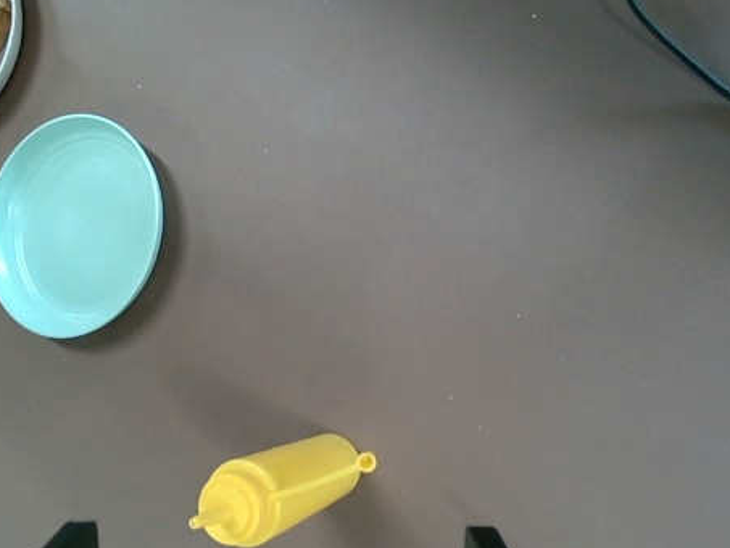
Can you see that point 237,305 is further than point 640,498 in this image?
Yes

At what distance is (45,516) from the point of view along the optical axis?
536 millimetres

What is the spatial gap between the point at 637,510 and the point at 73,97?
577 millimetres

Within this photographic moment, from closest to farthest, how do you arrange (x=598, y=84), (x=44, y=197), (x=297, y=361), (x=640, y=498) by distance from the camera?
(x=640, y=498)
(x=598, y=84)
(x=297, y=361)
(x=44, y=197)

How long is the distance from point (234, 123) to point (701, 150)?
0.343 m

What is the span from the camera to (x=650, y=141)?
1.374ft

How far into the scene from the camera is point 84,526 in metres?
0.138

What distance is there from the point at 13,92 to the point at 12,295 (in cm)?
20.8

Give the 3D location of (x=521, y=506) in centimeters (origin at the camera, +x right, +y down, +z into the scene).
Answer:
(10.4, 15.5, 41.2)

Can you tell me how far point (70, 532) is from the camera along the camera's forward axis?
135 millimetres

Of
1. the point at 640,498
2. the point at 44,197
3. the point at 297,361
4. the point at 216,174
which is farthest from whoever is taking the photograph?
the point at 44,197

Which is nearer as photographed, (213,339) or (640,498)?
(640,498)

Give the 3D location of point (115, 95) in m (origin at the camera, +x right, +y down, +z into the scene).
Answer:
(-0.228, -0.162, 0.565)

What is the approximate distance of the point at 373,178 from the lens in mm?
475

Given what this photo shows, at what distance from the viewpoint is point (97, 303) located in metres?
0.532

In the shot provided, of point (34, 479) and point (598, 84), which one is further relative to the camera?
point (34, 479)

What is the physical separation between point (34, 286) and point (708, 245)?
21.43 inches

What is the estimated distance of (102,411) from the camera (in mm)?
529

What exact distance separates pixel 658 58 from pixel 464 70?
12.5 cm

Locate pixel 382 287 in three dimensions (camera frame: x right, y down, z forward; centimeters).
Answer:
(1.2, 1.1, 46.2)

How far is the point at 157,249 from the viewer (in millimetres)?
507

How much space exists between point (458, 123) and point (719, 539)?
317 millimetres

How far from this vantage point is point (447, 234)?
0.452m
